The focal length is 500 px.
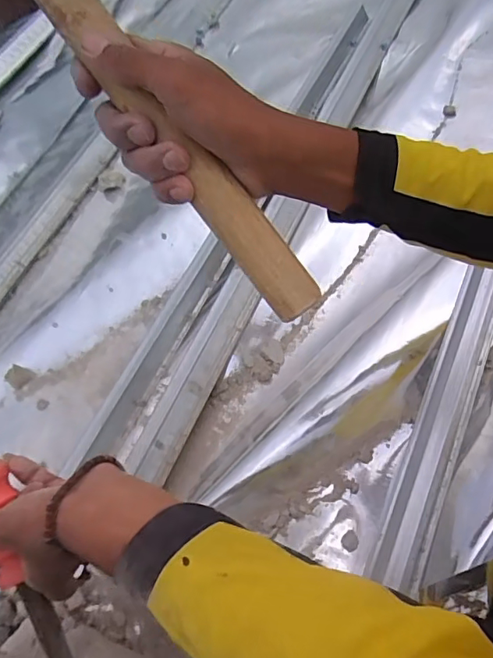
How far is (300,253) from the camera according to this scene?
68.7 cm

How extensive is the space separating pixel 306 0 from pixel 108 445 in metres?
0.90

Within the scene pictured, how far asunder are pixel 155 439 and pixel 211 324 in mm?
154

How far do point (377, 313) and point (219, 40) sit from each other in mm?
694

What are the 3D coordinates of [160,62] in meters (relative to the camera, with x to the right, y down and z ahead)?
(-0.042, -0.146, 0.293)

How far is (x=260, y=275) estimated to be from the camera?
329mm

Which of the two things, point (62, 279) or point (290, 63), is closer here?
point (62, 279)

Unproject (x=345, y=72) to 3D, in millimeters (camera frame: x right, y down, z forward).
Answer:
(179, -435, 838)

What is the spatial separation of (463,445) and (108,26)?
1.598 ft

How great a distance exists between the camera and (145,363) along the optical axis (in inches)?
26.63

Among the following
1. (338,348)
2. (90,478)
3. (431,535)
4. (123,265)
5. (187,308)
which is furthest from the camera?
(123,265)

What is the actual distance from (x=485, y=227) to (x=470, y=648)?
0.27 meters

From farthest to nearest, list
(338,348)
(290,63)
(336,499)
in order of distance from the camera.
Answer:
1. (290,63)
2. (338,348)
3. (336,499)

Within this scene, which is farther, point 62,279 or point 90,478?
point 62,279

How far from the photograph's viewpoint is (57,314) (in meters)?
0.80

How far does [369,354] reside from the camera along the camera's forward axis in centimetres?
61.4

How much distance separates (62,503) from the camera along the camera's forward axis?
1.147 ft

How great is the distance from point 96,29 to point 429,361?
0.46 meters

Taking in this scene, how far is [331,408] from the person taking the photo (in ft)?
1.94

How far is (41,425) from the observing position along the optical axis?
2.357 feet

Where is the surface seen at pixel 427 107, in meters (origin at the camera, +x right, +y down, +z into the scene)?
(0.296, -0.353, 0.758)

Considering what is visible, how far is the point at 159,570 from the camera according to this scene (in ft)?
1.03
